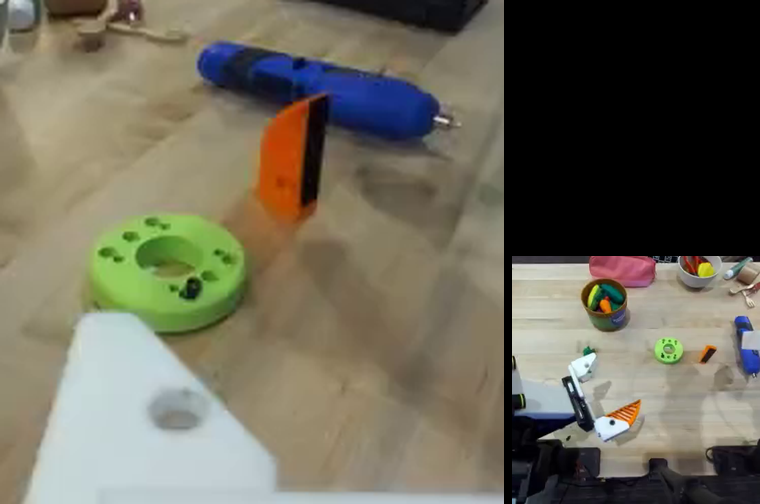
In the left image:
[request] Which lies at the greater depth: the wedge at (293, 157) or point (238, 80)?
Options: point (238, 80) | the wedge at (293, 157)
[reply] point (238, 80)
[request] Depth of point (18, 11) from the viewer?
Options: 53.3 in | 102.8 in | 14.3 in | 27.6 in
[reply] 27.6 in
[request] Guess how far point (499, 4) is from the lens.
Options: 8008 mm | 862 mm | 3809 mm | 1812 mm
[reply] 862 mm
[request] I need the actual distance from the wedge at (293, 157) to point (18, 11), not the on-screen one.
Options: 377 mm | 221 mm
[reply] 377 mm
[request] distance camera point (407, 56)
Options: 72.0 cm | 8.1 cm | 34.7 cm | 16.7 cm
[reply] 72.0 cm
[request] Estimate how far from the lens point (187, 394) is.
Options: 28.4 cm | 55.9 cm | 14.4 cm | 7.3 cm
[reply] 14.4 cm
